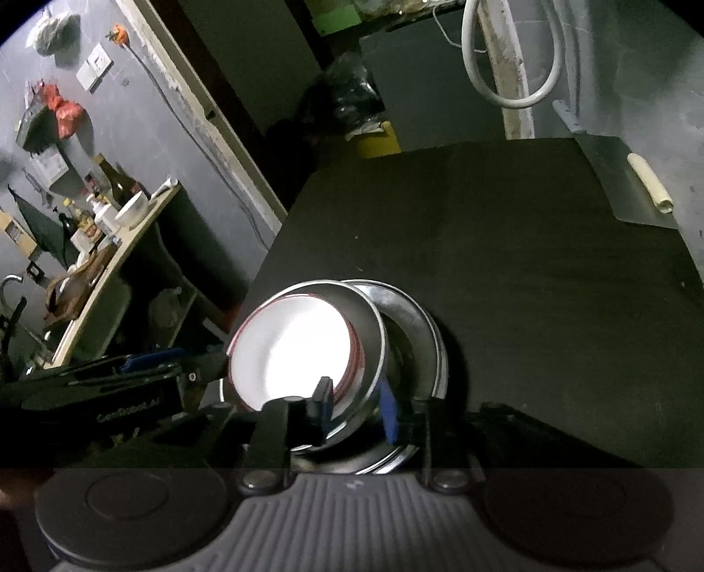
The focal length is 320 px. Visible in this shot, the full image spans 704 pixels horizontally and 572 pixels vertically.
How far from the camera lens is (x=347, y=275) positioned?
0.326m

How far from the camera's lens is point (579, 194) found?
0.270 meters

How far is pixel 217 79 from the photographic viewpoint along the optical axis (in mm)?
684

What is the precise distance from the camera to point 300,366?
0.602 feet

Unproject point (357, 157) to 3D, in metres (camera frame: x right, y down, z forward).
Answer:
(0.004, -0.783, 1.597)

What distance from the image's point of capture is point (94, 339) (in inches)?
29.28

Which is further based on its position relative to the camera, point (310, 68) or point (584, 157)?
point (310, 68)

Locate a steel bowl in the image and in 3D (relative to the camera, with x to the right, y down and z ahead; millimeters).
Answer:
(370, 352), at (7, 25, 178)

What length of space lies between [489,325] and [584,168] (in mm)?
245

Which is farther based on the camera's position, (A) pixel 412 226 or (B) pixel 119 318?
(B) pixel 119 318

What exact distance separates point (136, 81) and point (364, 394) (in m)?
0.985

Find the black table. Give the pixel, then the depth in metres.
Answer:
(528, 264), 0.251 metres

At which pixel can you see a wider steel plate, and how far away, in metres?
(418, 321), 0.217 metres

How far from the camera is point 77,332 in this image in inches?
23.34

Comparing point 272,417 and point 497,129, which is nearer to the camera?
point 272,417

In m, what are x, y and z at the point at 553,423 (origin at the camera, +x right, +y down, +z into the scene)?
(0.127, 0.076, 0.174)

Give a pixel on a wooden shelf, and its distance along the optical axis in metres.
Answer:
[128, 247], 0.740 metres

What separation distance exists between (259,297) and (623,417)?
366 mm

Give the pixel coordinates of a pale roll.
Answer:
(647,185)

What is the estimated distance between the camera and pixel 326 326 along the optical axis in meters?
0.187

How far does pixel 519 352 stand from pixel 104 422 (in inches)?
10.01

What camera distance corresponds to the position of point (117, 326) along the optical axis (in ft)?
2.696
